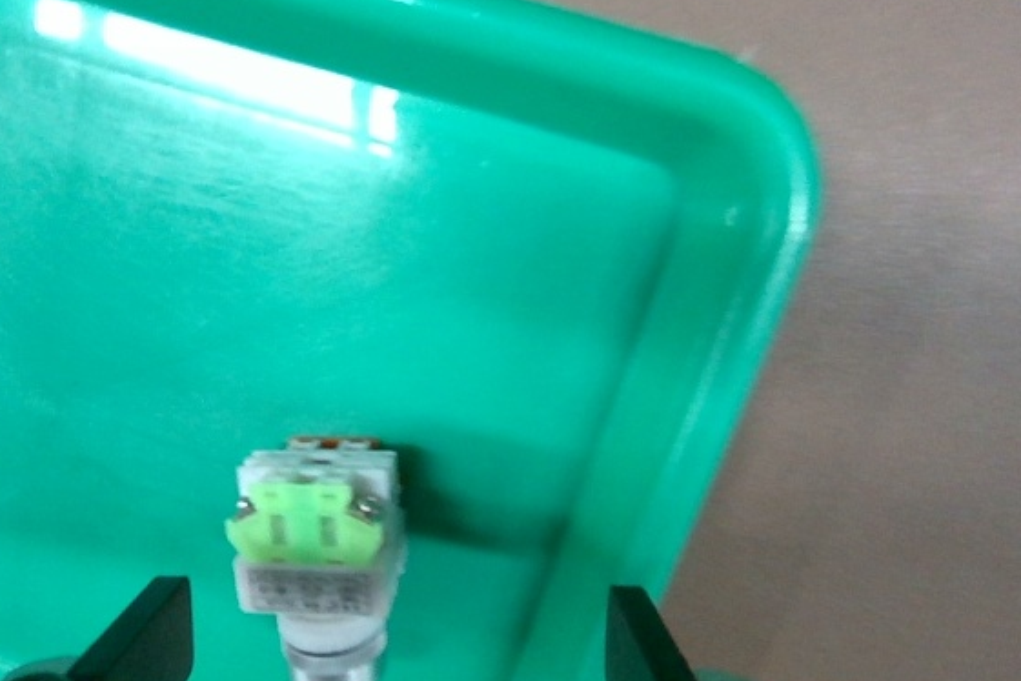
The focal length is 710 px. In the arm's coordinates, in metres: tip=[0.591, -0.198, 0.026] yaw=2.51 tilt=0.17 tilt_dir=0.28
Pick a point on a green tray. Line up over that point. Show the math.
Green tray: pixel (501, 243)
Going straight down, the gripper lands at: (419, 558)
Error right in the picture: about 0.023 m
Error up in the picture: about 0.087 m
Picture right, in the arm's axes = (cos(yaw), sin(yaw)) = (cos(2.51), sin(2.51)) = (-0.807, 0.590)
Picture up, in the arm's axes = (-sin(yaw), cos(yaw)) = (-0.590, -0.807)
Move = error right * picture right + error up * picture up = 0.023 * (-0.807, 0.590) + 0.087 * (-0.590, -0.807) = (-0.070, -0.057) m
Goal = tip + move = (0.591, -0.198) + (-0.070, -0.057) = (0.521, -0.255) m
Distance to move = sqrt((-0.070)^2 + (-0.057)^2) = 0.090 m
Lined up before moving (within 0.02 m)? 0.090 >= 0.02, so no
